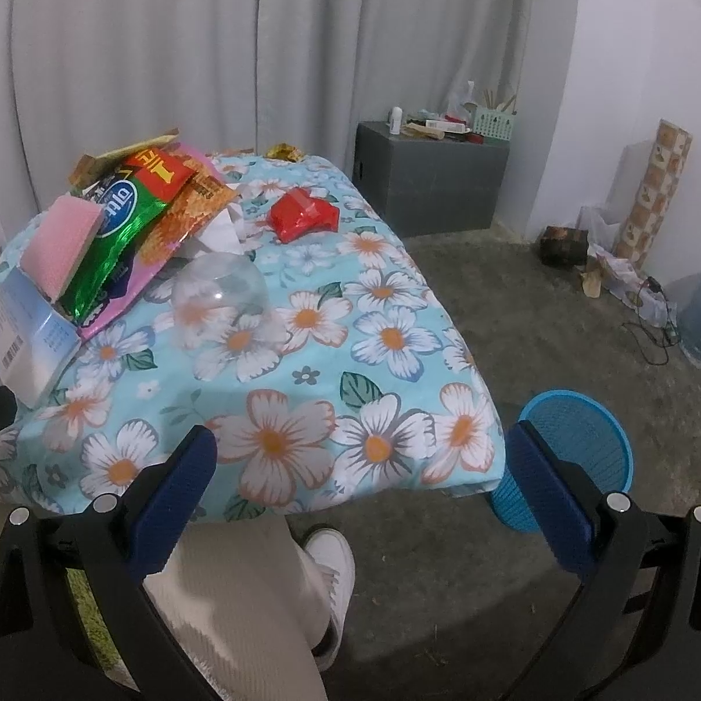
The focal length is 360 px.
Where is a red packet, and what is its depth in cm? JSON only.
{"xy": [304, 216], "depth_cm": 31.7}
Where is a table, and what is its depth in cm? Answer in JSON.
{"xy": [304, 409], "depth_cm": 19.2}
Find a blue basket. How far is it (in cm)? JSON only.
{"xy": [577, 446], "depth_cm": 58.7}
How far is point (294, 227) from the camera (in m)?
0.317
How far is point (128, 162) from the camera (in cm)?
23.4
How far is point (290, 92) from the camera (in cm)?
98.8
